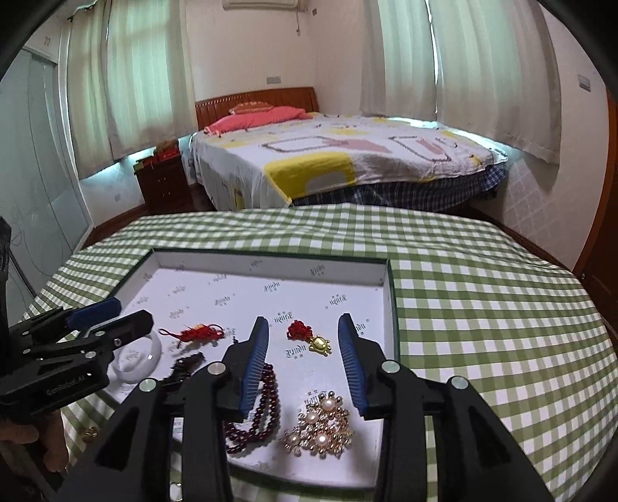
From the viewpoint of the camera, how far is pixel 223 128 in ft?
5.53

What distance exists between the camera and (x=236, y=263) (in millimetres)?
285

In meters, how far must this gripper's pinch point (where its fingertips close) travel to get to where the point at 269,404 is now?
0.08

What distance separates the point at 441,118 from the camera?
1.17 meters

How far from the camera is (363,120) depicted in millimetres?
1443

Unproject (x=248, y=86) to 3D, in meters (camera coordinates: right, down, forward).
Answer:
(-0.570, -1.928, 1.967)

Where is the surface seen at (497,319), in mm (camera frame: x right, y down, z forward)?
(220, 60, 193)

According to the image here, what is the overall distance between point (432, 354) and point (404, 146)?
779 millimetres

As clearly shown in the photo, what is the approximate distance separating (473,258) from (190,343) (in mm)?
374

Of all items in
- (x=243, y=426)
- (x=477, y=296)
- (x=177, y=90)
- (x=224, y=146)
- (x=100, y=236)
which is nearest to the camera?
(x=243, y=426)

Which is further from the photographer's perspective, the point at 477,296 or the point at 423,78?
the point at 423,78

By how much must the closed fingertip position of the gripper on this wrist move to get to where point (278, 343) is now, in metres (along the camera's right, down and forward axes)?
(-0.022, 0.035, 0.080)

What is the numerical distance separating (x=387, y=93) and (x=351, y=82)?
0.64 m

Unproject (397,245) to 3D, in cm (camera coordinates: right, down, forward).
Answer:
(13.1, -2.7, 30.4)

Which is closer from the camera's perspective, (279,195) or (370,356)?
(370,356)

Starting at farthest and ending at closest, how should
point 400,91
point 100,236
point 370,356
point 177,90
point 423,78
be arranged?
1. point 100,236
2. point 177,90
3. point 400,91
4. point 423,78
5. point 370,356

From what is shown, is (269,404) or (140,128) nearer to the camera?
(269,404)

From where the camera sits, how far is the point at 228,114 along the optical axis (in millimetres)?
1983

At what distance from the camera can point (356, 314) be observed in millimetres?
227

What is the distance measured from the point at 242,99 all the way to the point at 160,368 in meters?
2.60

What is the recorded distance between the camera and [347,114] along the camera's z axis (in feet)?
6.73

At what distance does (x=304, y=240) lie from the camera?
0.32m

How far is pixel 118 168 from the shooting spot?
5.590 feet

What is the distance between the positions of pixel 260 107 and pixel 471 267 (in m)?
2.21

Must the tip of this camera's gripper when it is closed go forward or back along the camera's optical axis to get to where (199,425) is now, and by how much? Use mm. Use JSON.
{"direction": "back", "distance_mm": 78}

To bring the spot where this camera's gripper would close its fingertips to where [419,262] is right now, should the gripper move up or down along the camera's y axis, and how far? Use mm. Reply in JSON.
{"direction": "up", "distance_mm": 40}

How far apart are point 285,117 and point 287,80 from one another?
33.84 inches
